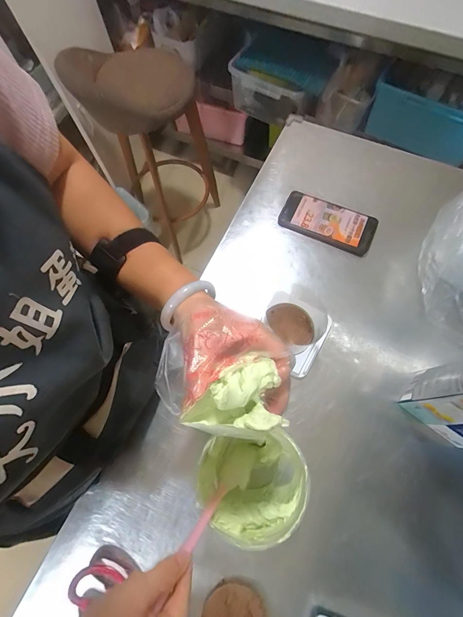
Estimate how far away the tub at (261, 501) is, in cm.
35.8
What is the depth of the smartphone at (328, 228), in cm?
51.2
